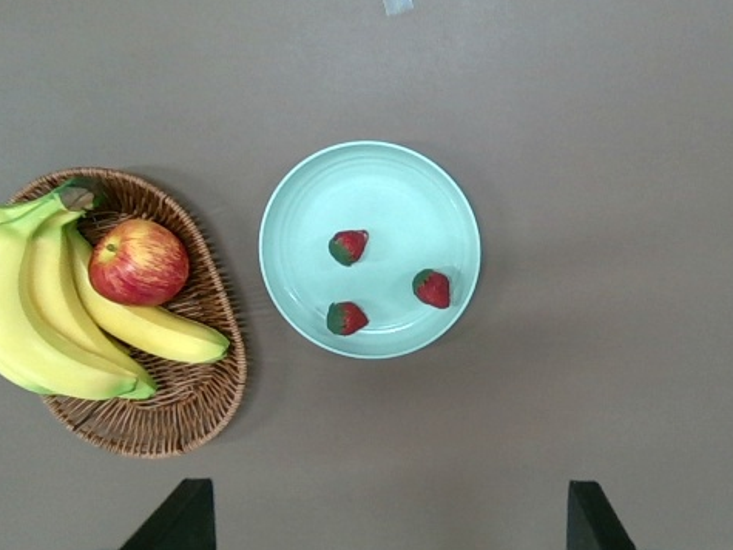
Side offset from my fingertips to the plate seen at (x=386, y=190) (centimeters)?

My estimate is 3.0 centimeters left.

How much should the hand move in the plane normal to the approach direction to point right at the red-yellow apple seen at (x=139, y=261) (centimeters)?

Shift 22.8 centimeters left and 3.9 centimeters up.

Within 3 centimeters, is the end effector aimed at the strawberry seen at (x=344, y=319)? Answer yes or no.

No

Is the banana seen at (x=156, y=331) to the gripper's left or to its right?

Left for the banana seen at (x=156, y=331).

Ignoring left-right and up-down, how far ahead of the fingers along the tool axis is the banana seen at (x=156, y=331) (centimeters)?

Around 36.3 centimeters forward.

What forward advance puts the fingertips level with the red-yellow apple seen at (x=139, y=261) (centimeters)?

32.6 centimeters more.

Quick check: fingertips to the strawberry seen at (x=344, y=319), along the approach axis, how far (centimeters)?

About 37.9 centimeters.

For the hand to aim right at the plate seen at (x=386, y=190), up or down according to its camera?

The answer is up.

